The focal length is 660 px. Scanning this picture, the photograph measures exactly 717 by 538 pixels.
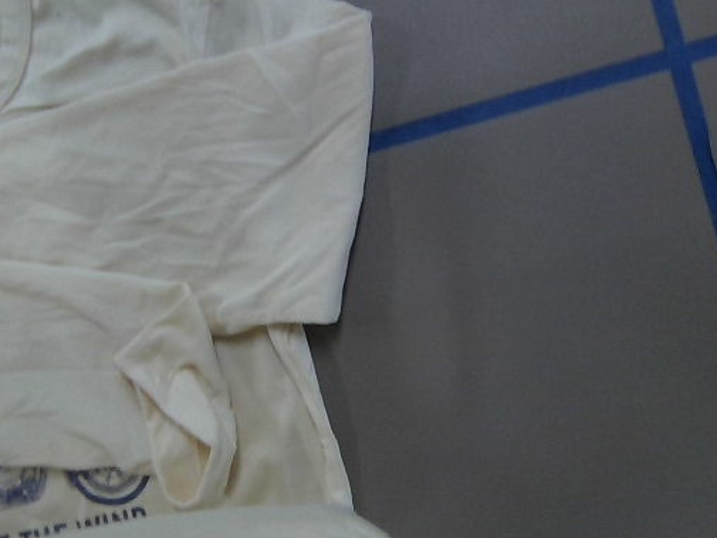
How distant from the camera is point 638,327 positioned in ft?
1.093

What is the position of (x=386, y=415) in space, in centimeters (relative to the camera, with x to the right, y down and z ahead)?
(1.5, 7.6, 34.4)

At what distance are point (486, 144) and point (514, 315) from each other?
0.090 m

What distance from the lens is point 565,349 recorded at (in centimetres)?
33.6

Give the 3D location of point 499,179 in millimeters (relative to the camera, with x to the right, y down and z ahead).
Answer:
(73, -47, 343)

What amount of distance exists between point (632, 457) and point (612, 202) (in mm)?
127

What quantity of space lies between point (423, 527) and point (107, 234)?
0.746 feet

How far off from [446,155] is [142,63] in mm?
175

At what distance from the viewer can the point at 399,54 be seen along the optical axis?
35.0 centimetres

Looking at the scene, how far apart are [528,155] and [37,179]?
0.270 meters

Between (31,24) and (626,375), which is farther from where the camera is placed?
(31,24)

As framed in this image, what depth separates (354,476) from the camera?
344 millimetres

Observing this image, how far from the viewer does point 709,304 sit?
1.082ft

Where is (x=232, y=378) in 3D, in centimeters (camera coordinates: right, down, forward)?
(-6.7, 5.7, 34.6)

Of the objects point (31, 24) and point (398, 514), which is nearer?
point (398, 514)

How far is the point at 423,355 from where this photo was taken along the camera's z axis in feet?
1.126

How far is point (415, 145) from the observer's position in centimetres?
34.7

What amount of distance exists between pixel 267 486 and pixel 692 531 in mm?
210

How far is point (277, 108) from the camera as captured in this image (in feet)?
1.119

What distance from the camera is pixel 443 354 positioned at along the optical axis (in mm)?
342
